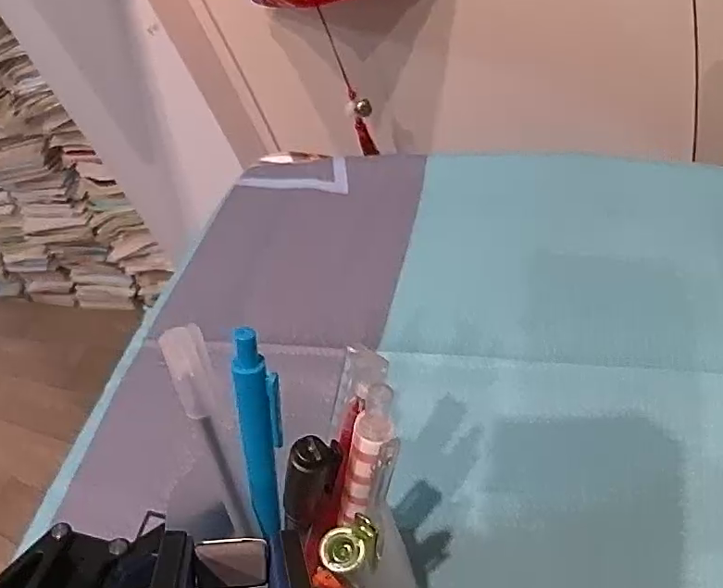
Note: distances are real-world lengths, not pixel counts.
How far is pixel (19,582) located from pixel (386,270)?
270 millimetres.
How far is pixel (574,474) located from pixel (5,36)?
921 millimetres.
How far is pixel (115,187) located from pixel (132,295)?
327 millimetres.
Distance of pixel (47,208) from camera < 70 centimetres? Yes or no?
No.
